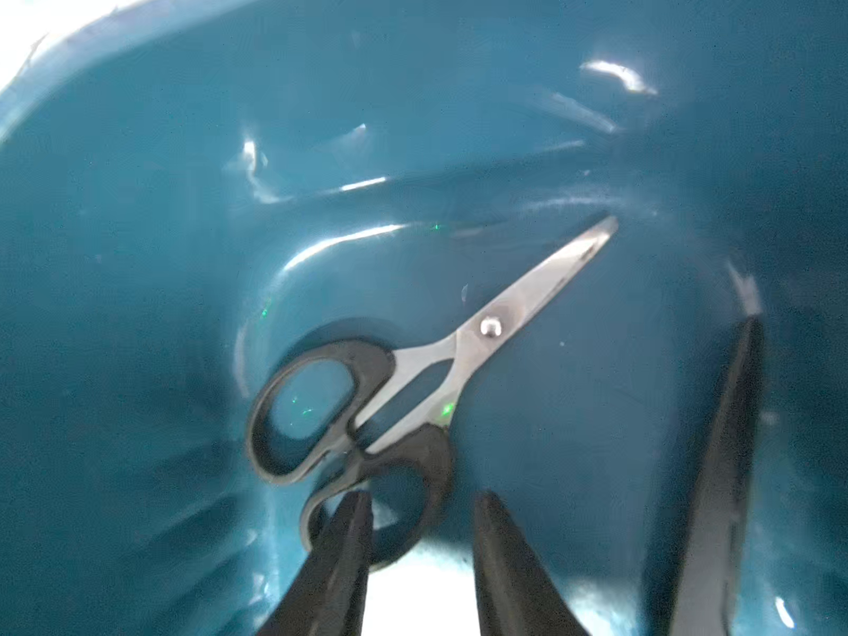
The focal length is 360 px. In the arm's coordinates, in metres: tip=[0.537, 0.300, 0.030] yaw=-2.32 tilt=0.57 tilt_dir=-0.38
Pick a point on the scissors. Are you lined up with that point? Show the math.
Scissors: at (414, 444)
Going straight down, the gripper lands at: (428, 499)
Gap right in the image ≈ -0.004 m
Gap up in the image ≈ 0.014 m
Image right, in the arm's axes = (cos(yaw), sin(yaw)) = (cos(-2.32), sin(-2.32)) = (-0.681, -0.732)
Image up, in the arm's axes = (-sin(yaw), cos(yaw)) = (0.732, -0.681)
Move = gap right · image right + gap up · image up = -0.004 · (-0.681, -0.732) + 0.014 · (0.732, -0.681) = (0.013, -0.007) m
Target = tip + move = (0.537, 0.300) + (0.013, -0.007) = (0.550, 0.293) m
Length of the move = √(0.013² + (-0.007)²) = 0.015 m
Lined up (within 0.02 m)? 0.015 < 0.02, so yes
